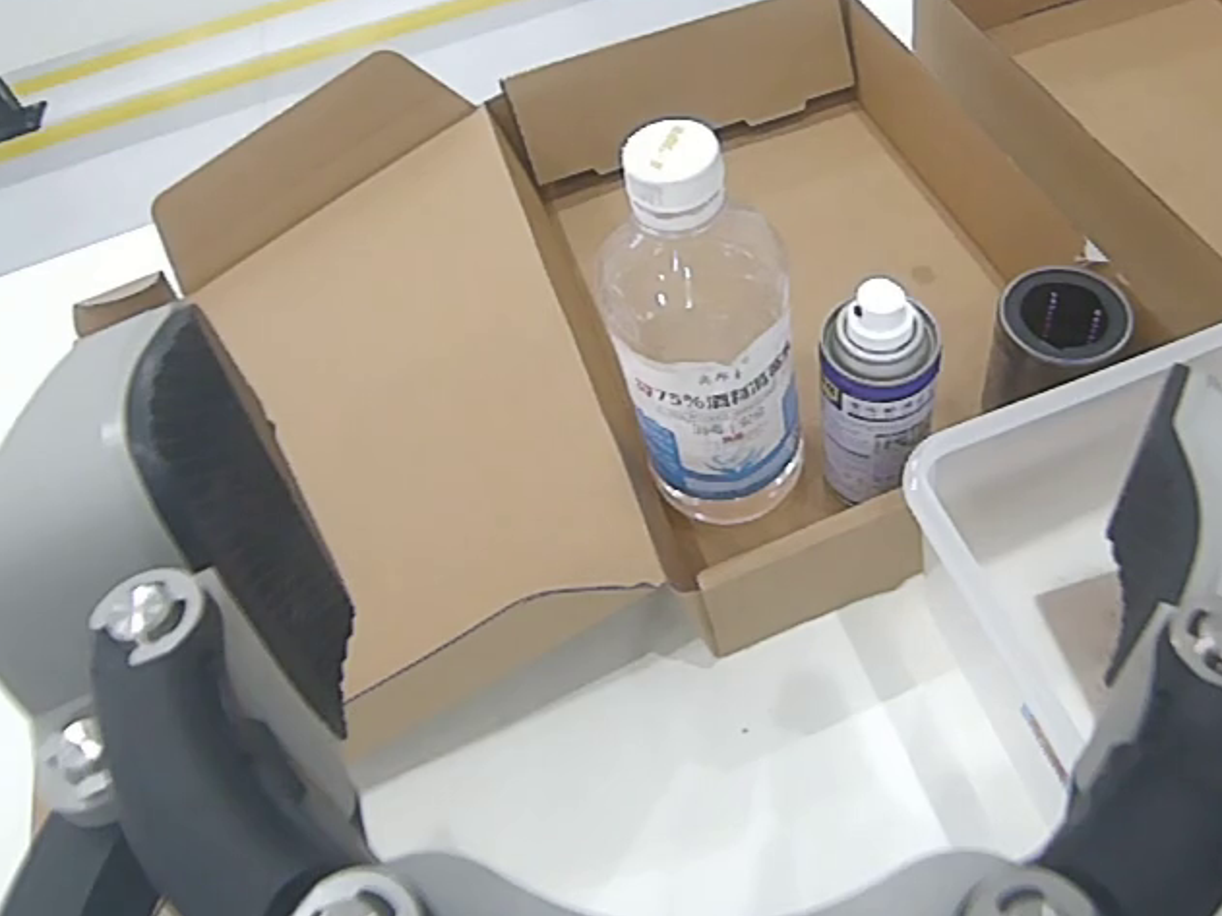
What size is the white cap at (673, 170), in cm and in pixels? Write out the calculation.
True span: about 3.2 cm
Opposite edges: (664, 121), (683, 224)
Apparent span = sqrt((683 - 664)^2 + (224 - 121)^2) = 105 px
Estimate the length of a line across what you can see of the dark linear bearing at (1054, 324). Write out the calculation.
True span: about 5.8 cm
Opposite edges: (990, 349), (1127, 297)
Apparent span = sqrt((1127 - 990)^2 + (349 - 297)^2) = 147 px
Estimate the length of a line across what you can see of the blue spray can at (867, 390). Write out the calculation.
True span: about 4.2 cm
Opposite edges: (820, 390), (936, 390)
Apparent span = 936 - 820 = 116 px
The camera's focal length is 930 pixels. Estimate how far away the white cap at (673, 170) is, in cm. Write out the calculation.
Distance = focal length * true span / apparent span = 930 * 3.2 / 105 = 28.3 cm
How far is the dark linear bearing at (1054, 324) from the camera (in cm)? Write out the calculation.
Distance = focal length * true span / apparent span = 930 * 5.8 / 147 = 36.7 cm
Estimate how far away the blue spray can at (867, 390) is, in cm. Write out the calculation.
Distance = focal length * true span / apparent span = 930 * 4.2 / 116 = 33.7 cm
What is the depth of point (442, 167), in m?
0.491
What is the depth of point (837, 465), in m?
0.381
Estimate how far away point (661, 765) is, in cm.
34.2
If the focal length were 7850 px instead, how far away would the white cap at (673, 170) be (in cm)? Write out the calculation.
Distance = focal length * true span / apparent span = 7850 * 3.2 / 105 = 239.2 cm
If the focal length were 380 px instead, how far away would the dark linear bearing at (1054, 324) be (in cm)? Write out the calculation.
Distance = focal length * true span / apparent span = 380 * 5.8 / 147 = 15.0 cm
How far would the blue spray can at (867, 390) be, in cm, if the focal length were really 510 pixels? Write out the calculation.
Distance = focal length * true span / apparent span = 510 * 4.2 / 116 = 18.5 cm
